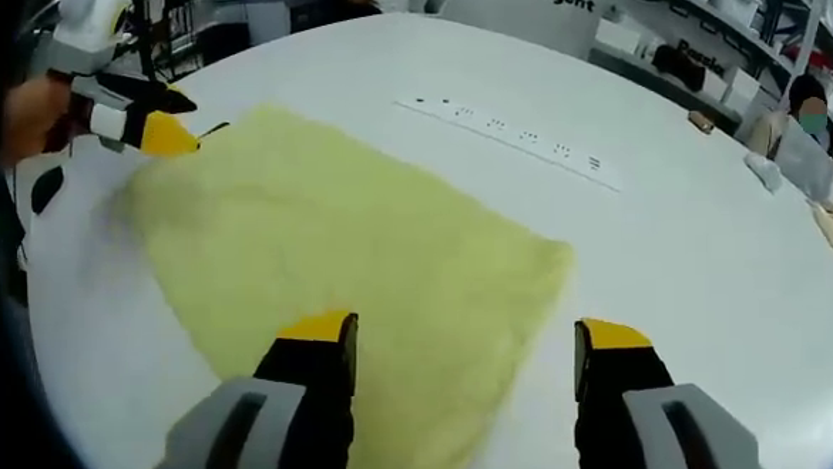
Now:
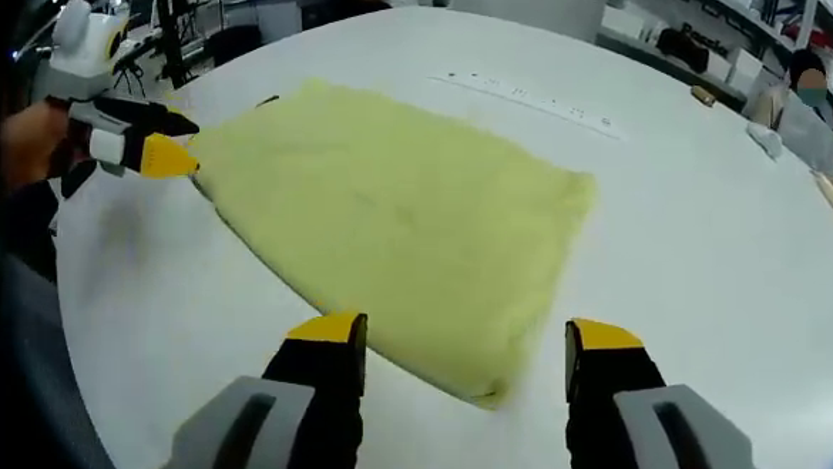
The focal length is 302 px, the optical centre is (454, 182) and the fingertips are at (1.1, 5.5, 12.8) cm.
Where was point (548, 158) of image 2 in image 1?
[522, 221]
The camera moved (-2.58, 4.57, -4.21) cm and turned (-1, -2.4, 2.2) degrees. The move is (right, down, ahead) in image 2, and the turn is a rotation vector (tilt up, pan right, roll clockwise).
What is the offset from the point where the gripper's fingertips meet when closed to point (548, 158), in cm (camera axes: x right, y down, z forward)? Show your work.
In image 1: (522, 221)
Lens distortion: small
Corrected for the turn = (522, 221) rotated by (1, 2.4, -2.2) degrees = (537, 213)
Shift in y = 213 - 158 = 55 px
Pixels from centre = 213 - 182 = 31 px
Depth = (focal length * move down - pixels from centre * move ahead) / shift = (302 * 4.57 - 31 * (-4.21)) / 55 = (1380.14 - (-130.51)) / 55 = 1510.65 / 55 = 27.5 cm
Right of the camera: about 8.9 cm
Down from the camera: about -2.2 cm
Offset = (right, down, depth) - fingertips = (8.9, -2.2, 27.5) - (1.1, 5.5, 12.8) = (7.8, -7.7, 14.7) cm
Between the fingers? no
